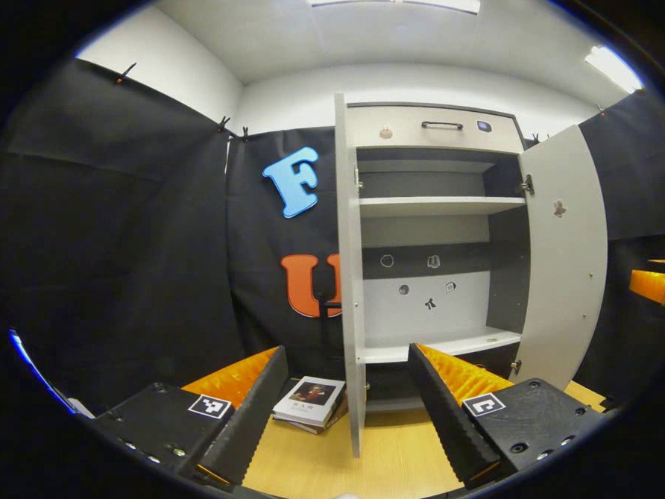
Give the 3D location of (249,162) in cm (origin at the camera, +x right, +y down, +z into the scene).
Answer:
(-40.7, -47.2, 103.1)

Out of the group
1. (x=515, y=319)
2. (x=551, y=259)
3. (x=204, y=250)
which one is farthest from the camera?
(x=204, y=250)

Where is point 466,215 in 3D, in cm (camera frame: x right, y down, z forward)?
(47.3, -13.5, 74.3)

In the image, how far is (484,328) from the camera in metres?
0.69

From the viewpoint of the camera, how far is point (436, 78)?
4.109 feet

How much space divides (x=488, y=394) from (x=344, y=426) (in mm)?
810

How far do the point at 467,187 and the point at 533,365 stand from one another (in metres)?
0.69

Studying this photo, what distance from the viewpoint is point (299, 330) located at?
97.6cm

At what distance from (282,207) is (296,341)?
66.7 cm

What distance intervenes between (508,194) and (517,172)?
0.09 metres

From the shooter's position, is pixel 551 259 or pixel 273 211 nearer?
pixel 551 259

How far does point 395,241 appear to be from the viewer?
0.77m

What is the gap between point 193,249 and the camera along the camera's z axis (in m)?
0.80

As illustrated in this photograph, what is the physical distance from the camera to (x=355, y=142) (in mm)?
522

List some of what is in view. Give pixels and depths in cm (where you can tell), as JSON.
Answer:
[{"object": "shoe cabinet", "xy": [432, 221], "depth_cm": 76.0}, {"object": "wooden counter", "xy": [391, 458]}]

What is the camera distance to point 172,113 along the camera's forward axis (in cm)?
63.8

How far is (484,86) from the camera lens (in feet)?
3.81

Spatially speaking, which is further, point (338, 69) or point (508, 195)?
point (338, 69)
